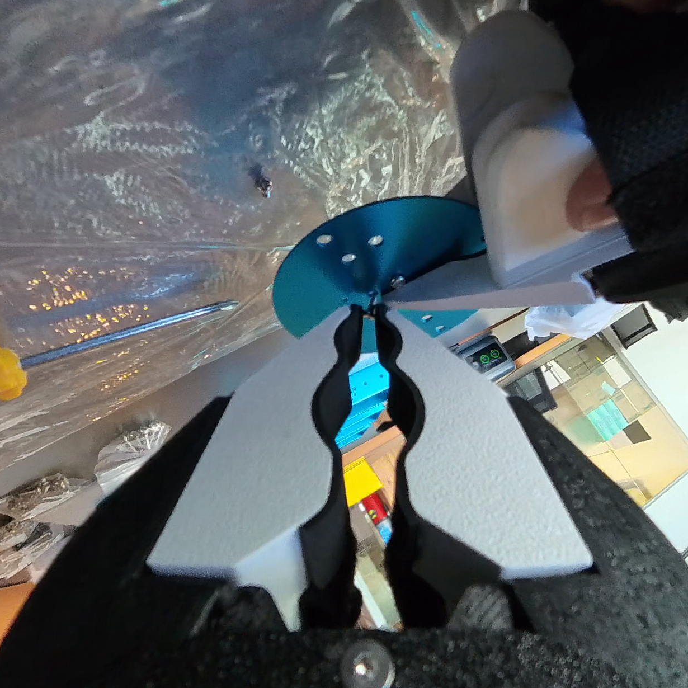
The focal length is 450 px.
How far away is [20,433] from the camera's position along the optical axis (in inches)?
8.08

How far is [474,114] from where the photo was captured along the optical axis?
10.9 cm

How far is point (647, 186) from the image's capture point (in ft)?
0.26

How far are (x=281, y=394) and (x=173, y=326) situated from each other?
0.370ft

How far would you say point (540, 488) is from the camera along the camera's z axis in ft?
0.24

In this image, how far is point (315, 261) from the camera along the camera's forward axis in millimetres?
135

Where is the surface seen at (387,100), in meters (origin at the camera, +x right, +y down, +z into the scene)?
(0.014, -0.075, 0.142)

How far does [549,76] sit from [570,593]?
0.325ft

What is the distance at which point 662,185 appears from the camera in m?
0.08

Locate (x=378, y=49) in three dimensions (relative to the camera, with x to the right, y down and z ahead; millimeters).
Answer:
(10, -79, 125)

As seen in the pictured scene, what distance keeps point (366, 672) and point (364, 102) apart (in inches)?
5.54

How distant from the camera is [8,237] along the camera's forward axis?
0.393ft

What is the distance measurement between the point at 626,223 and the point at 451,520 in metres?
0.07

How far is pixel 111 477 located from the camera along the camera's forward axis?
300mm

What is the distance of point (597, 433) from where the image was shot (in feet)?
15.21

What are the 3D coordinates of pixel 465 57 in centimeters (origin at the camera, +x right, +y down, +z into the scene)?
(3.0, -6.8, 10.8)
